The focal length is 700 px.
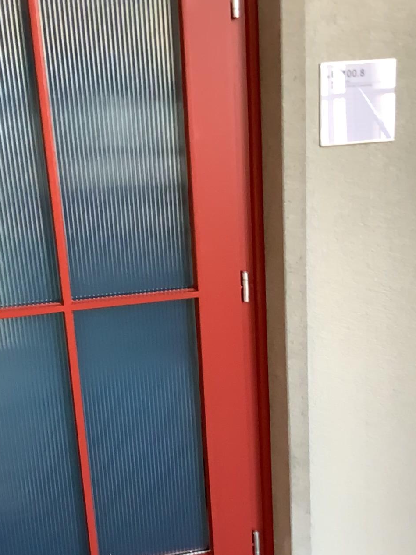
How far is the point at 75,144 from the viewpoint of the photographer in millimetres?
1911

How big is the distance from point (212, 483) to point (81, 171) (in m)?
1.04

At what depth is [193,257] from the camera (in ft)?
6.65

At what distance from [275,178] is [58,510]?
1.17m

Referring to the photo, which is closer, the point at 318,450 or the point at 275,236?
the point at 275,236

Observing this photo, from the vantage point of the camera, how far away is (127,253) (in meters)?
2.00

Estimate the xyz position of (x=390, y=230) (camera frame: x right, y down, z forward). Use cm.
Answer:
(53, -13, 206)

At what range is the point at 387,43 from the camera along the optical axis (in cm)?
194

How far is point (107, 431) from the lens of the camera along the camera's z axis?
6.68ft

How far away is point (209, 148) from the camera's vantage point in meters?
1.96

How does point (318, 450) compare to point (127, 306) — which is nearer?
point (127, 306)

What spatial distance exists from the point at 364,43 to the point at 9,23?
1455mm

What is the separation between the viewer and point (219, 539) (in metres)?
2.22

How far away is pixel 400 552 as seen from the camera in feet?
7.57

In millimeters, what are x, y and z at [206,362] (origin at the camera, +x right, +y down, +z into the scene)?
(-5, 254, 2086)

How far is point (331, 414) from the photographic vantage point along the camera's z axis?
2151mm

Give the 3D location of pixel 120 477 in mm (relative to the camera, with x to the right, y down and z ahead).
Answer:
(-264, 607, 2089)

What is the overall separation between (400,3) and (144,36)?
691mm

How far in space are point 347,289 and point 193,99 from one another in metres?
0.71

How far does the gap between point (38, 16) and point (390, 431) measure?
1.58 m
